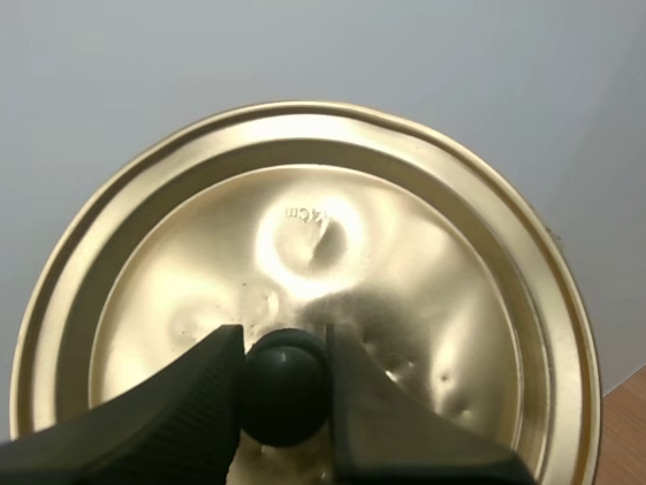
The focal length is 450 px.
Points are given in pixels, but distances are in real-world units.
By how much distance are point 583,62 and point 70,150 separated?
0.39 m

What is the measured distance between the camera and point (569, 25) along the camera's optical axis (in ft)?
1.10

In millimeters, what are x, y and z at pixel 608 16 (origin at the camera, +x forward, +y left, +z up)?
(344, -228, 181)

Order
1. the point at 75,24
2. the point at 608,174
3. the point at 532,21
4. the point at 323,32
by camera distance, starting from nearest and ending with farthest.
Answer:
the point at 75,24
the point at 323,32
the point at 532,21
the point at 608,174

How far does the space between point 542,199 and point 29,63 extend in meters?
0.39

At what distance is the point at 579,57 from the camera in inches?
13.73

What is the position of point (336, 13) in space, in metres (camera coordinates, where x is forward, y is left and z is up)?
(0.280, -0.009, 0.146)

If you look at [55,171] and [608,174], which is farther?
[608,174]

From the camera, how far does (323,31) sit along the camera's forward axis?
0.28 metres

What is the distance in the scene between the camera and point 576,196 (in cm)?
40.6

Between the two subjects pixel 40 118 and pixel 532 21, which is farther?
pixel 532 21

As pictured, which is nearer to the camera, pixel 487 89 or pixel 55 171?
pixel 55 171

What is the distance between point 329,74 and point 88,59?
0.474 feet

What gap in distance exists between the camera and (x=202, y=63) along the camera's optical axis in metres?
0.27

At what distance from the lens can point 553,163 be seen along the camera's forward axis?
38.0 centimetres

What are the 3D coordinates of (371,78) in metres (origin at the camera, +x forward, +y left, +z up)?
(0.298, -0.033, 0.111)

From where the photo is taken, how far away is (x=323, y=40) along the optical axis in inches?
11.12

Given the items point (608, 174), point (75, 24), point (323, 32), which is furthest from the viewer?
point (608, 174)

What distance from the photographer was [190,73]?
0.27 meters

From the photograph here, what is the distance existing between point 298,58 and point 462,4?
0.12 m

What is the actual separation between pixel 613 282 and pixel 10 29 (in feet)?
1.85

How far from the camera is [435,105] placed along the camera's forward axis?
1.056ft

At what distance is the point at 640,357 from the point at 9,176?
676 millimetres
